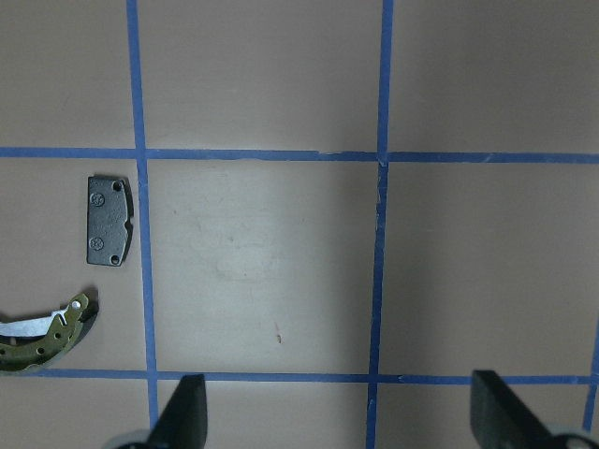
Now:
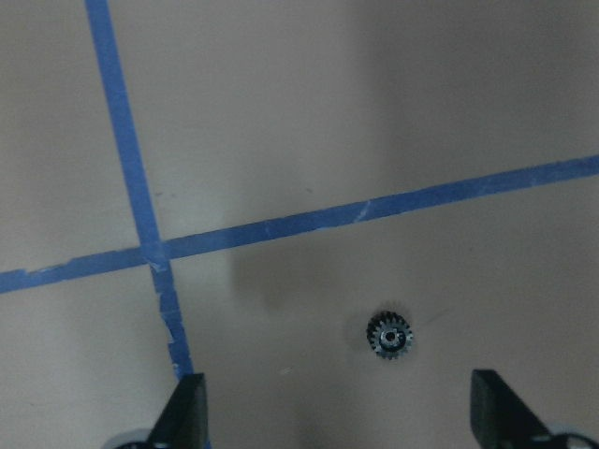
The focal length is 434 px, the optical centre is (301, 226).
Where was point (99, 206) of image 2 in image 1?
[363, 128]
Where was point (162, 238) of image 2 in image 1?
[388, 150]
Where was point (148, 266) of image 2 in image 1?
[378, 162]
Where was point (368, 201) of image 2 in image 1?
[491, 153]
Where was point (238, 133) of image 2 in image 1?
[438, 106]
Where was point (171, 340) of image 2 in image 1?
[379, 202]
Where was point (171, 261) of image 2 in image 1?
[389, 162]
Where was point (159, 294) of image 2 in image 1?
[379, 177]
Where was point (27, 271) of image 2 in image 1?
[320, 152]
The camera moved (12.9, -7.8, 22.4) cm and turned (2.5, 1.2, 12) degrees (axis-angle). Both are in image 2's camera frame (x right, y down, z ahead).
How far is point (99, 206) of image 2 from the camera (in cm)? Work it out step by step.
Match in image 1: (363, 128)
Lens distortion: small
Without the rotation = (363, 128) rotated by (-2.5, -1.2, -12) degrees = (334, 138)
Disparity in x = 334 − 99 = 235 px
Pixels from centre = 334 − 301 = 33 px
Depth = (focal length × move right − pixels from centre × move ahead) / disparity = (434 × 12.9 − 33 × 22.4) / 235 = (5598.6 − 739.2) / 235 = 4859.4 / 235 = 20.7 cm
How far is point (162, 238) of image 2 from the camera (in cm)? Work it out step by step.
Match in image 1: (388, 150)
Lens distortion: small
Without the rotation = (388, 150) rotated by (-2.5, -1.2, -12) degrees = (363, 154)
Disparity in x = 363 − 162 = 201 px
Pixels from centre = 363 − 301 = 62 px
Depth = (focal length × move right − pixels from centre × move ahead) / disparity = (434 × 12.9 − 62 × 22.4) / 201 = (5598.6 − 1388.8) / 201 = 4209.8 / 201 = 20.9 cm
